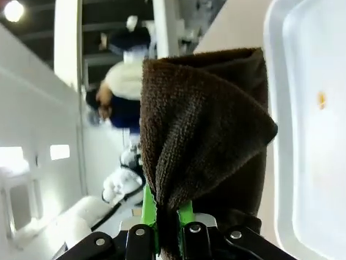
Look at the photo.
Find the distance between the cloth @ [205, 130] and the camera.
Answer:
12.2 cm.
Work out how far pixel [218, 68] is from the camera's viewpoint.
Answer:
13.0 cm.
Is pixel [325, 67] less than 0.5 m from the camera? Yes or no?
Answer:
Yes.
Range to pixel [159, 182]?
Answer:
12.6 cm.
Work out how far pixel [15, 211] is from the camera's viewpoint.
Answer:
251.8 cm.
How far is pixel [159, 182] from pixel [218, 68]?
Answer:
6.3 cm.
